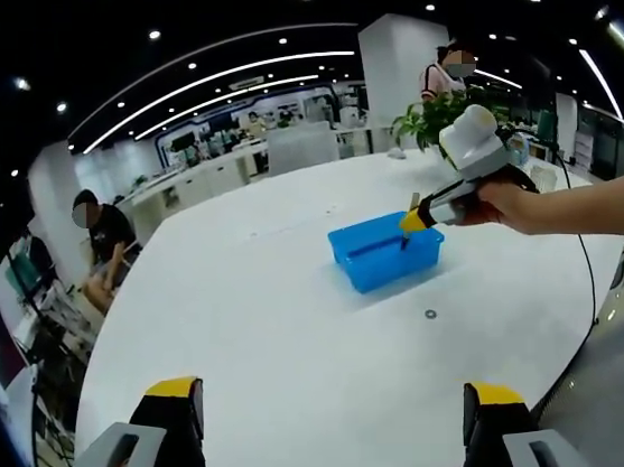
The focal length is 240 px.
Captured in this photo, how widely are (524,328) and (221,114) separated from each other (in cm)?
567.2

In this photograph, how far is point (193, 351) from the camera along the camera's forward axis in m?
0.307

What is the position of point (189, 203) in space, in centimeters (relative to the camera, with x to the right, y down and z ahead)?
(-138.6, -38.0, 243.0)

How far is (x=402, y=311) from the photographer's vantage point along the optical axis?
0.296 metres

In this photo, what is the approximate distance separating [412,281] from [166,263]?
634 millimetres

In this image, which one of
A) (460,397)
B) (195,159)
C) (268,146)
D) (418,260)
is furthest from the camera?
(195,159)

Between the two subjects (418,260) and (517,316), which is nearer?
(517,316)

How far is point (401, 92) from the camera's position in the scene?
2375mm

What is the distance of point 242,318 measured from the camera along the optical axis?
0.351 metres

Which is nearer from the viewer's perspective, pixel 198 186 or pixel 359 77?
pixel 198 186

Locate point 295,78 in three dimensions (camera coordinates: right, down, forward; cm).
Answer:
(-45.4, -347.4, 447.2)

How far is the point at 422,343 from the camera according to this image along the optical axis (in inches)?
9.66

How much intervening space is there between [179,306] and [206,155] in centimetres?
491.4

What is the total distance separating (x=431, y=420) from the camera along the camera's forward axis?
15.9cm

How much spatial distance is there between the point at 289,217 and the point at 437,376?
522mm

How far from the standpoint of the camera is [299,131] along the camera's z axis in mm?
1498

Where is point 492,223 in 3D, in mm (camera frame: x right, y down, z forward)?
(415, -39, 436)

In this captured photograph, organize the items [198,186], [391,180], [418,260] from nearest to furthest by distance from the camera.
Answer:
[418,260] < [391,180] < [198,186]

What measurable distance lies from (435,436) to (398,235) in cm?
36.5

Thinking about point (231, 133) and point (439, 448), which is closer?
point (439, 448)

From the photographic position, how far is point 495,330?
22.2 cm

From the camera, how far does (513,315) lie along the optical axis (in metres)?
0.230

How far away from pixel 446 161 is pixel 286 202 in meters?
0.536
